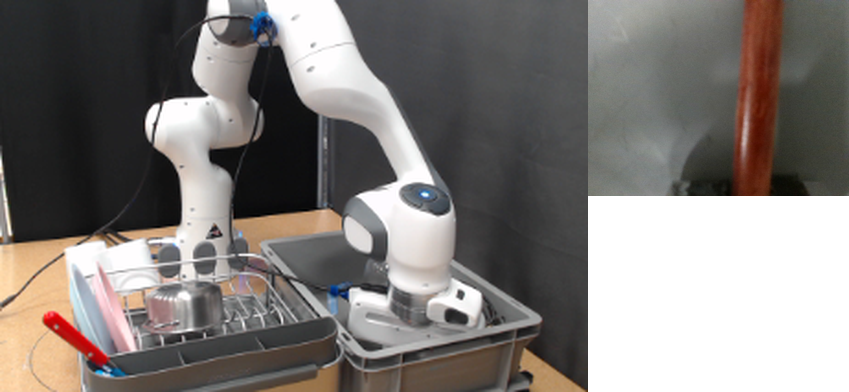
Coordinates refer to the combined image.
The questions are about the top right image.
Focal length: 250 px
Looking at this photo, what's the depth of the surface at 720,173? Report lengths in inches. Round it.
It's 3 in away.
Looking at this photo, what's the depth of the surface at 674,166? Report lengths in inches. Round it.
It's 3 in away.
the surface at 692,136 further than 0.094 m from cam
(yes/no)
no
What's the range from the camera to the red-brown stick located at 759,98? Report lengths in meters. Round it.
About 0.06 m from the camera.
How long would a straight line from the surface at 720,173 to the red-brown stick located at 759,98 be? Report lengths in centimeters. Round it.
Best guess: 2 cm.
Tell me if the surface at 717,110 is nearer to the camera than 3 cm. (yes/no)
no
